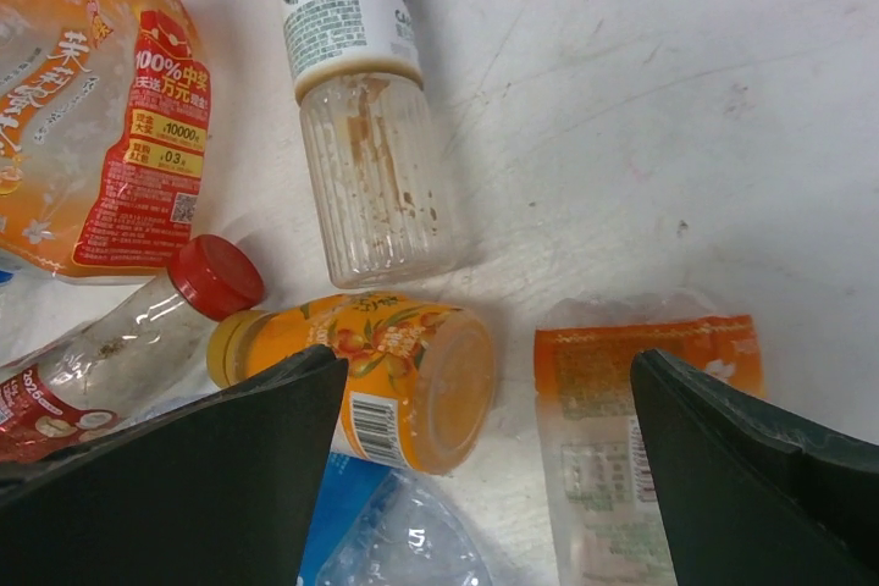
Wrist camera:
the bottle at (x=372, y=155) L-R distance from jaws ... left 4.3 cm
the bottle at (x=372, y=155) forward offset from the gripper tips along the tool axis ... 8.3 cm
